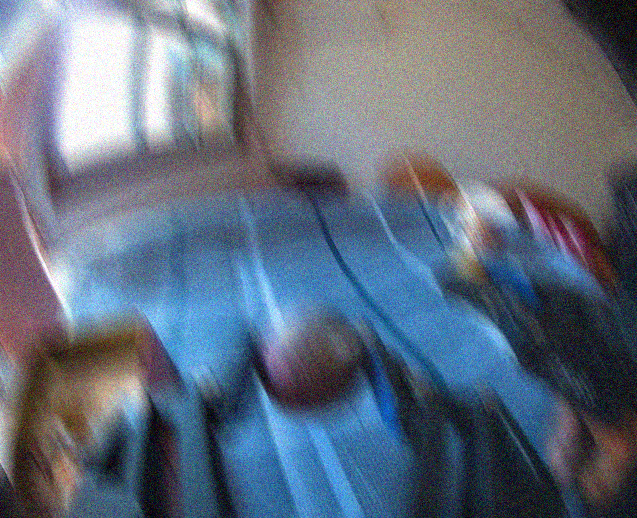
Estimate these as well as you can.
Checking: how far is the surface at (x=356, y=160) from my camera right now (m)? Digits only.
2.22
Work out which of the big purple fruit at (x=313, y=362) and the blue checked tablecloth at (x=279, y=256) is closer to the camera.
big purple fruit
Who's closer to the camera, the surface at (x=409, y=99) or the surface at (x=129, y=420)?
surface at (x=129, y=420)
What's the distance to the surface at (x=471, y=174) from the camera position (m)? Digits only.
1.99
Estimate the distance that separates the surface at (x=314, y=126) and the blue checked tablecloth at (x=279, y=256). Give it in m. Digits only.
2.29
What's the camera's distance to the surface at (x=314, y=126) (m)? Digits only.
2.11
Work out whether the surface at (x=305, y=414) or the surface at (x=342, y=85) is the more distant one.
surface at (x=342, y=85)
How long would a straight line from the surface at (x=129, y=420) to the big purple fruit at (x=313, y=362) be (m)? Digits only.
0.07
